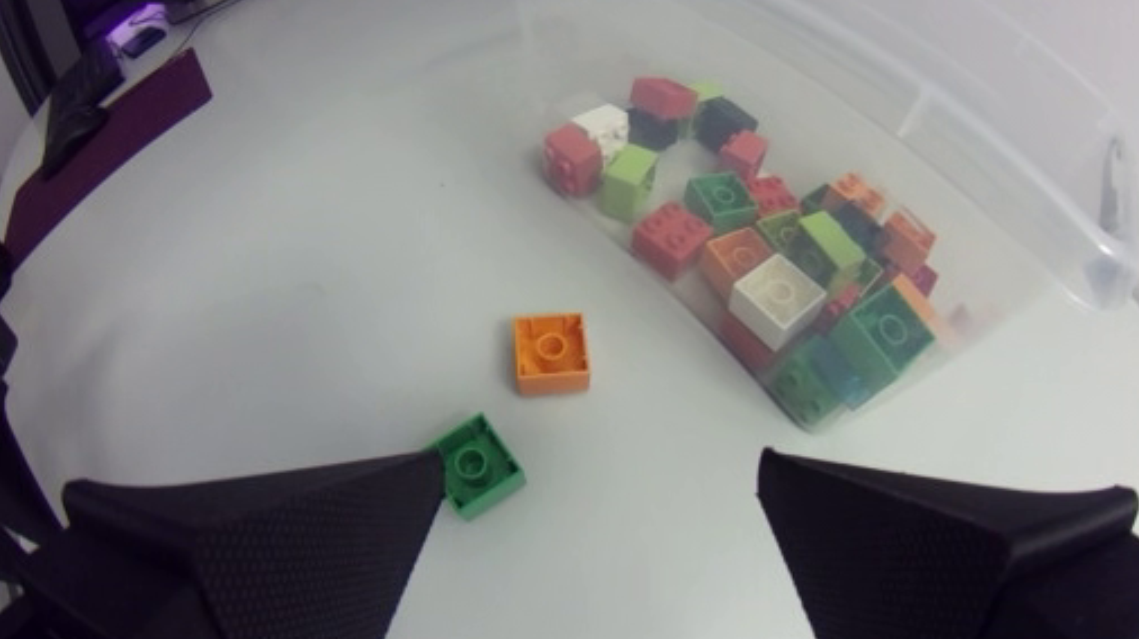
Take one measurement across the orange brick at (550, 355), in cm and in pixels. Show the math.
True span ≈ 3.7 cm
Edge pixels: (547, 313), (553, 391)
Apparent span = √((553 - 547)² + (391 - 313)²) = 78 px
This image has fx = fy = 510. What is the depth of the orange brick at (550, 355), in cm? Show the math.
Depth = focal length · true span / apparent span = 510 · 3.7 / 78 = 24.2 cm
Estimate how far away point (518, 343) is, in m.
0.223
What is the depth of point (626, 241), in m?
0.276
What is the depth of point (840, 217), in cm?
14.4
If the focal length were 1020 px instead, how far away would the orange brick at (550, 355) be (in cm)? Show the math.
Depth = focal length · true span / apparent span = 1020 · 3.7 / 78 = 48.4 cm
